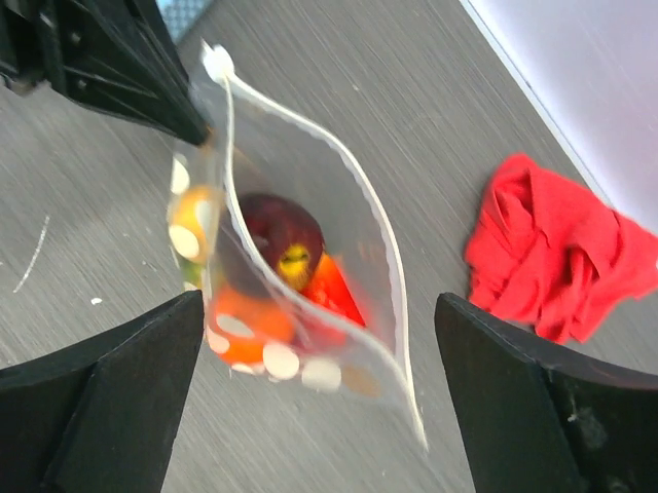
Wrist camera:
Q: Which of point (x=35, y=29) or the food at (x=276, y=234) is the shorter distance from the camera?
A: It's point (x=35, y=29).
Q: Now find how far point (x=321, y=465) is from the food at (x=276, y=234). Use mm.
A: It comes to 285 millimeters.
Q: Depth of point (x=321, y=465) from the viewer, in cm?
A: Roughly 42.8 centimeters from the viewpoint.
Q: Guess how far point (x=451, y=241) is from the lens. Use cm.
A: 49.8 centimeters, roughly.
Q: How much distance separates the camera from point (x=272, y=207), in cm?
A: Around 28.0 centimeters.
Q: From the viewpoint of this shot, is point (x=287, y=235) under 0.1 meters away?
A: No
